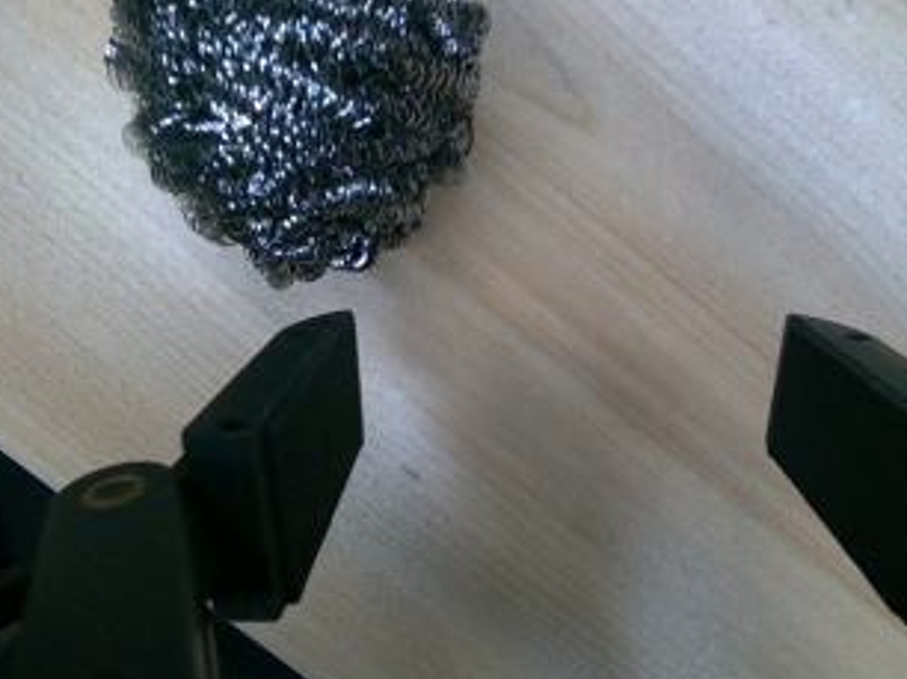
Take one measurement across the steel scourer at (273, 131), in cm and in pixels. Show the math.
Physical span: about 5.1 cm
Opposite edges: (125, 131), (472, 131)
Apparent span = 472 - 125 = 347 px
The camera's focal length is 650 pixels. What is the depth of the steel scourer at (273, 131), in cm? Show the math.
Depth = focal length * physical span / apparent span = 650 * 5.1 / 347 = 9.6 cm
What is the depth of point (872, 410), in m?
0.076
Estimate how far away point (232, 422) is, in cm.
6.9
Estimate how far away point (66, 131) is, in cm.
13.3
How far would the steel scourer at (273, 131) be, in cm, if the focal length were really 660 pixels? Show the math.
Depth = focal length * physical span / apparent span = 660 * 5.1 / 347 = 9.7 cm
